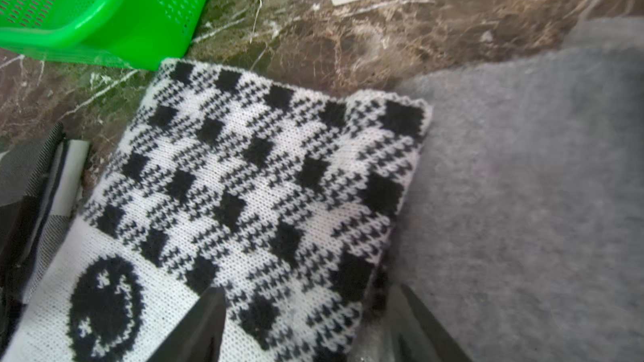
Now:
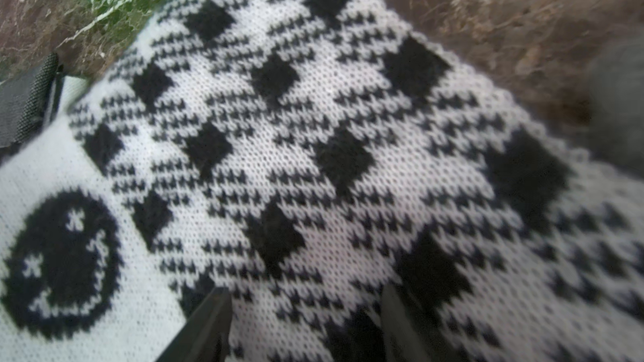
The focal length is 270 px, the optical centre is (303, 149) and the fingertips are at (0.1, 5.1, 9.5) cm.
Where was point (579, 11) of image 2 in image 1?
[397, 72]
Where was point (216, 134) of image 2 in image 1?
[184, 174]
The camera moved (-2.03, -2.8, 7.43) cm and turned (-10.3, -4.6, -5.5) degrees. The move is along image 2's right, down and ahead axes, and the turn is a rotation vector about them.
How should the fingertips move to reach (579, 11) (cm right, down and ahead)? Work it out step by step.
In image 1: (397, 72)
Lens distortion: small
Corrected for the turn = (397, 72) rotated by (10.3, 4.6, 5.5) degrees = (440, 24)
Disparity in x = 440 − 579 = -139 px
Pixels from centre = 440 − 303 = 137 px
Depth = (focal length × move right − pixels from centre × move ahead) ÷ disparity = (270 × (-2.03) − 137 × 7.43) ÷ (-139) = (-548.1 − 1017.91) ÷ (-139) = -1566.01 ÷ (-139) = 11.3 cm
Right of the camera ≈ 11.6 cm
Down from the camera ≈ -5.4 cm
Offset = (right, down, depth) − fingertips = (11.6, -5.4, 11.3) − (0.1, 5.1, 9.5) = (11.5, -10.5, 1.8) cm
Is that point where the fingertips would close? no
